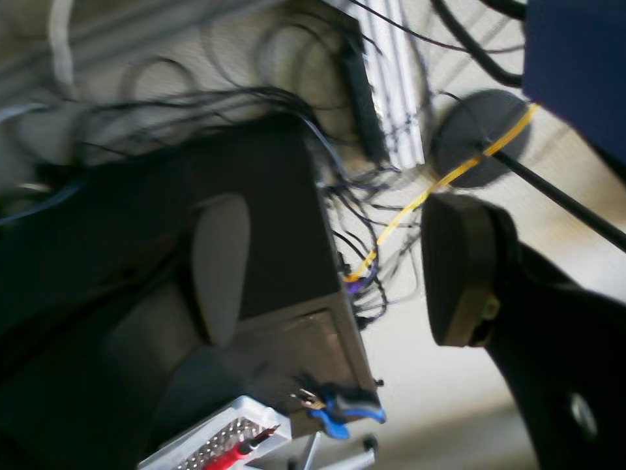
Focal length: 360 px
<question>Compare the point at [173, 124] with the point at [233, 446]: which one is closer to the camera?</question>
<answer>The point at [233, 446] is nearer.</answer>
